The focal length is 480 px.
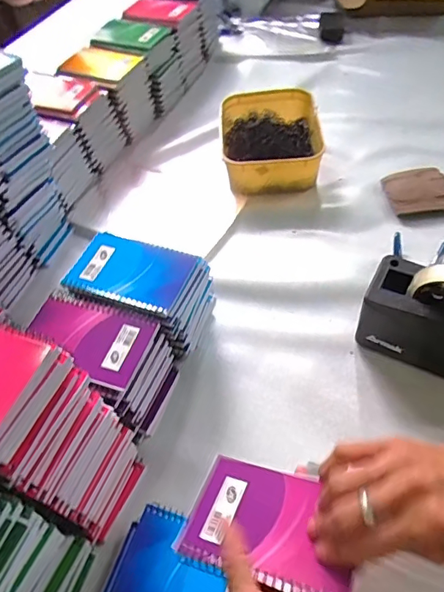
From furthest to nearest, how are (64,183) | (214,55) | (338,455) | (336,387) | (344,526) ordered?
1. (214,55)
2. (64,183)
3. (336,387)
4. (338,455)
5. (344,526)

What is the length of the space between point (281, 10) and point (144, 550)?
1292 millimetres

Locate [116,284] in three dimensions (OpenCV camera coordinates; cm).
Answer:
(-11.5, -1.3, 51.7)

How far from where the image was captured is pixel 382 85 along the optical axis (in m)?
0.96

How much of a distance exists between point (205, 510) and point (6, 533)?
14.1cm

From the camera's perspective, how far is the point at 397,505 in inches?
10.78

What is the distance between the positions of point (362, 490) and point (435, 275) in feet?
0.94

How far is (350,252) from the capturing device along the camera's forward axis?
0.68 meters

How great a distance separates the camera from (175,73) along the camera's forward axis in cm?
97.1

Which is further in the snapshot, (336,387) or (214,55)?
(214,55)

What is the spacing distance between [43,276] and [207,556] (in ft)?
1.66

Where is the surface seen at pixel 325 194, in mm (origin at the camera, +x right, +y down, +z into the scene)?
(166, -163, 766)

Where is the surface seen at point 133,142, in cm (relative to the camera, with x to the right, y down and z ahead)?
(-16.9, -29.4, 90.9)

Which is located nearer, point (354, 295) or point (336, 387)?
point (336, 387)

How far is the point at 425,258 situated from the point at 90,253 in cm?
45.4

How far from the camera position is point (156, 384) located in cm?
52.1

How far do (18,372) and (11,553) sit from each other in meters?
0.13

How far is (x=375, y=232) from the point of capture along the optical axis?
2.284ft

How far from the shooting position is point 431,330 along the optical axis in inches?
19.96

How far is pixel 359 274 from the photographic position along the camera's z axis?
656 millimetres

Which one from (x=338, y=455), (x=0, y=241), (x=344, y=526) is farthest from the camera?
(x=0, y=241)

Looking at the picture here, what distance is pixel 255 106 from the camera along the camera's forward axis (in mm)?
854

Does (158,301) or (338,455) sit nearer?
(338,455)
